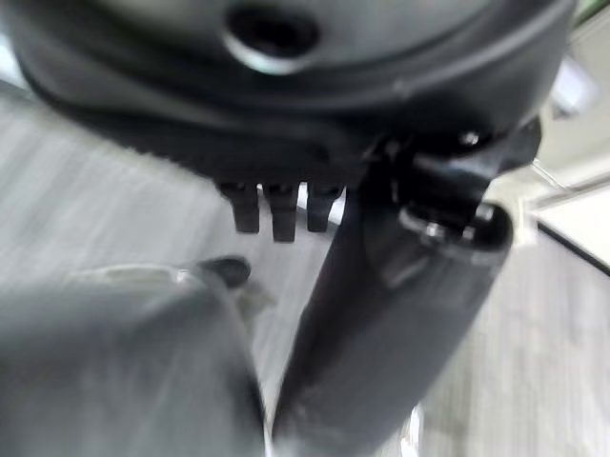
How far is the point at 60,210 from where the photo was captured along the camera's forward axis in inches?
18.74

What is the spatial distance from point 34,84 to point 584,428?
4.271 feet

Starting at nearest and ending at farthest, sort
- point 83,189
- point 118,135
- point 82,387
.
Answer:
point 118,135, point 82,387, point 83,189

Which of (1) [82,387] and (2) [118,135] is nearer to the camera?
(2) [118,135]

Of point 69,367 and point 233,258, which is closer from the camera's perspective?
point 69,367

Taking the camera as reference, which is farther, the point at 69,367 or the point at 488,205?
the point at 69,367

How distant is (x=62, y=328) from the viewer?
0.095m

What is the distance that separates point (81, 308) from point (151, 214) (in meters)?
0.480

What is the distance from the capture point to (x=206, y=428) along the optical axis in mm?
121

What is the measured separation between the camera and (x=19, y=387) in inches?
2.78

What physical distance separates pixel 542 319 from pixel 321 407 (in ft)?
3.556

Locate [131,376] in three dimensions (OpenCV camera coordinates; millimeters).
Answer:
(-64, 46, 98)

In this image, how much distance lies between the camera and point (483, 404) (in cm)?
72.0

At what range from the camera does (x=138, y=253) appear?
50.4 centimetres

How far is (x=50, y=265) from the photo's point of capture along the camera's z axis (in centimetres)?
45.4

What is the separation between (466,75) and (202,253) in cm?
56.0

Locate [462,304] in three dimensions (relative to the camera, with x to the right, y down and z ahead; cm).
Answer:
(3.1, 1.4, 6.3)

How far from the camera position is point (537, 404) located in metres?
0.795

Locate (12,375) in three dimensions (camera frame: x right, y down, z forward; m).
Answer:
(-0.077, 0.034, 0.072)

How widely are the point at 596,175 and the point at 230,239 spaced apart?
0.913 m

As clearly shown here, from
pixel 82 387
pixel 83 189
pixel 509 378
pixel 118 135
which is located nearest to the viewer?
pixel 118 135

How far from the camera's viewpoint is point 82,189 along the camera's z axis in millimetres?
495

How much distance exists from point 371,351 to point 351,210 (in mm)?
35
